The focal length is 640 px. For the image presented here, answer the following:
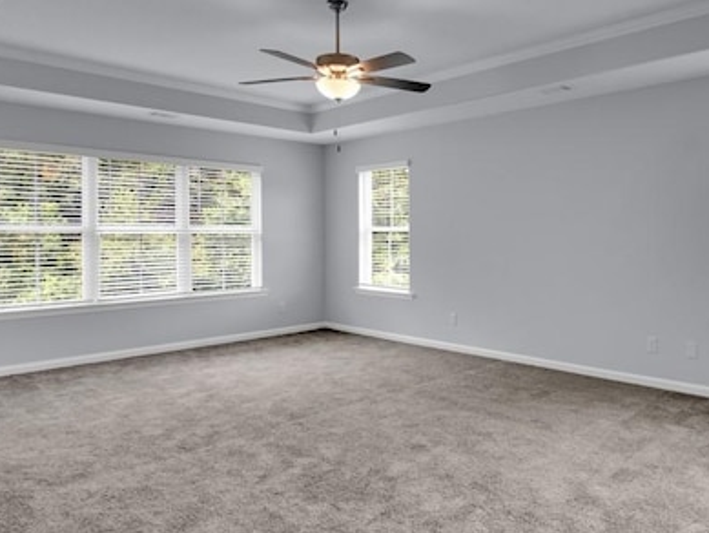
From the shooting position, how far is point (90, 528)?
9.21 feet

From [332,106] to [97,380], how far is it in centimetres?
355

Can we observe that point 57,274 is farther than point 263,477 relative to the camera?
Yes

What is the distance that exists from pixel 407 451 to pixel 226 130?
469 centimetres

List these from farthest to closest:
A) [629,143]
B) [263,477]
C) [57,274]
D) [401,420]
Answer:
[57,274] > [629,143] > [401,420] > [263,477]

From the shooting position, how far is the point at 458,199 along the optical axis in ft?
21.3

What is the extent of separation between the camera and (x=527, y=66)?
16.7ft

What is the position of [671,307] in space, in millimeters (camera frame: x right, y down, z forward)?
(2512, 324, 4779)

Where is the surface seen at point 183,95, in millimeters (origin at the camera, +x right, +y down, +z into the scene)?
(-1597, -1613, 6301)

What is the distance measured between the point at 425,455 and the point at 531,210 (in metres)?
3.04

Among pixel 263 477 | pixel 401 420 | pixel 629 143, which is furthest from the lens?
pixel 629 143

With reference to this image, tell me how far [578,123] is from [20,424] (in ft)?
15.7

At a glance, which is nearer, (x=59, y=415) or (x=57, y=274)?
(x=59, y=415)

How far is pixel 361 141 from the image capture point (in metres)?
7.61

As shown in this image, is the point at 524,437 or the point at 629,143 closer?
the point at 524,437

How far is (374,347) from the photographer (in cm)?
686

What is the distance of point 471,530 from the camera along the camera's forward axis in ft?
8.54

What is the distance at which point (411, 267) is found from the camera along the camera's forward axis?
7111 millimetres

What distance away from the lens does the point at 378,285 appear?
7624 millimetres

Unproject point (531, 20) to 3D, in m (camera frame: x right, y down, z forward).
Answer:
(1.22, -1.69, 4.31)

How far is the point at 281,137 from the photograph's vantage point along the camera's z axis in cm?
760

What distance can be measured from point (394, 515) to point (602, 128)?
3.83 meters

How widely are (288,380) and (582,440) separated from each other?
263cm
